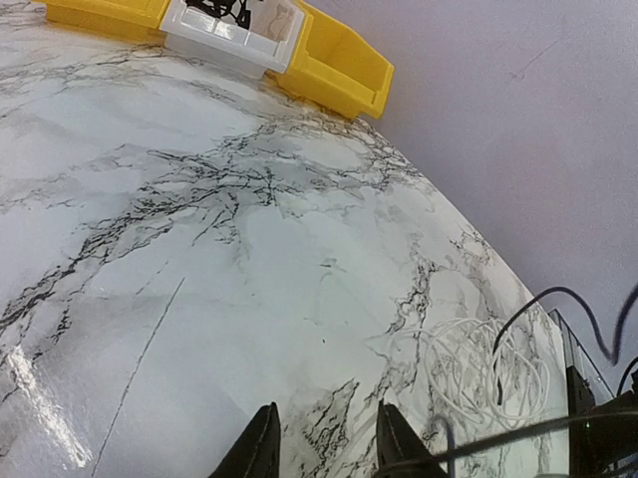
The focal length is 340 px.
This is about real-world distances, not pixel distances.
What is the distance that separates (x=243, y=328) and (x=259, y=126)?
16.6 centimetres

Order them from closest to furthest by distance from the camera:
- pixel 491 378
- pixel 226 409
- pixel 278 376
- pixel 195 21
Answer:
1. pixel 226 409
2. pixel 278 376
3. pixel 491 378
4. pixel 195 21

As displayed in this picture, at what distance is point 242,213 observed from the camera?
6.75 inches

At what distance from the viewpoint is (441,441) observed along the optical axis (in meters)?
0.144

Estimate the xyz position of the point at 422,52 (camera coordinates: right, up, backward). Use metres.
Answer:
(0.128, 0.256, -0.383)

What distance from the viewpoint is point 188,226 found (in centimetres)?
14.5

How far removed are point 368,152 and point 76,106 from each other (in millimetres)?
259

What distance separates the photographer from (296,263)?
17.0 cm

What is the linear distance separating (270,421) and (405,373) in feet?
0.326

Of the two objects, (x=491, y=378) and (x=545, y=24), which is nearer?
(x=491, y=378)

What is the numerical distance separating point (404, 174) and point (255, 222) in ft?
0.722

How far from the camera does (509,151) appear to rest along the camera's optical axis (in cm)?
37.2

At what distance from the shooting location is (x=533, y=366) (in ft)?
0.820

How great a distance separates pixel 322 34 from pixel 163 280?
1.382 feet

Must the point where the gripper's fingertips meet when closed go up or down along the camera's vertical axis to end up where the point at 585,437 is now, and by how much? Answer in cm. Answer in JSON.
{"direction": "down", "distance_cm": 12.1}

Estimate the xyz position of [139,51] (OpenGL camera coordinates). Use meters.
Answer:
(-0.156, 0.163, -0.219)

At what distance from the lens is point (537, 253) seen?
393 millimetres

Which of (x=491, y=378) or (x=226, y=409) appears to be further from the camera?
(x=491, y=378)

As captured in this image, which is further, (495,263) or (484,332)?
(495,263)

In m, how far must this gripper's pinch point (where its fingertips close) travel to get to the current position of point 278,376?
0.036

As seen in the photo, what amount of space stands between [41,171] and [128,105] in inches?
3.19

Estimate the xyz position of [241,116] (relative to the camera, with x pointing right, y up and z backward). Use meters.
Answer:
(-0.063, 0.098, -0.237)

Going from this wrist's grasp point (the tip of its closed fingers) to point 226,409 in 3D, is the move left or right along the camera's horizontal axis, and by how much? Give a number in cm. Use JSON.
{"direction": "left", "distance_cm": 3.5}

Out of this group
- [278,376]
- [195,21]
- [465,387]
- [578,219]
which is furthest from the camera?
[578,219]

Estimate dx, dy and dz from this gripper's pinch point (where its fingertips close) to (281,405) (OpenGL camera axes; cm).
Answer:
(-1.7, -0.7, -2.3)

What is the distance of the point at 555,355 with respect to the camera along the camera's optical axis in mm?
299

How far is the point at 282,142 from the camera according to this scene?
9.58 inches
